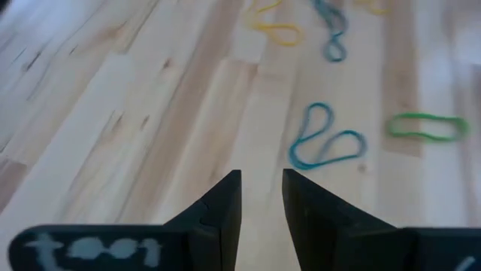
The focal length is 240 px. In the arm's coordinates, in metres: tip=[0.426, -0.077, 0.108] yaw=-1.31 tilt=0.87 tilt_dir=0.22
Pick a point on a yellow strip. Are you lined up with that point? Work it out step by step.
Yellow strip: at (261, 26)
Spot straight below the gripper: (249, 224)
Gap right in the picture ≈ 0.018 m
Gap up in the picture ≈ 0.236 m
Picture right, in the arm's axes = (cos(yaw), sin(yaw)) = (cos(-1.31), sin(-1.31)) = (0.258, -0.966)
Picture up, in the arm's axes = (-sin(yaw), cos(yaw)) = (0.966, 0.258)
Move = gap right × picture right + gap up × picture up = 0.018 × (0.258, -0.966) + 0.236 × (0.966, 0.258) = (0.233, 0.043) m
Target = tip + move = (0.426, -0.077) + (0.233, 0.043) = (0.659, -0.034) m
Length of the move = √(0.233² + 0.043²) = 0.237 m
Lined up (within 0.02 m)? 0.237 ≥ 0.02, so no
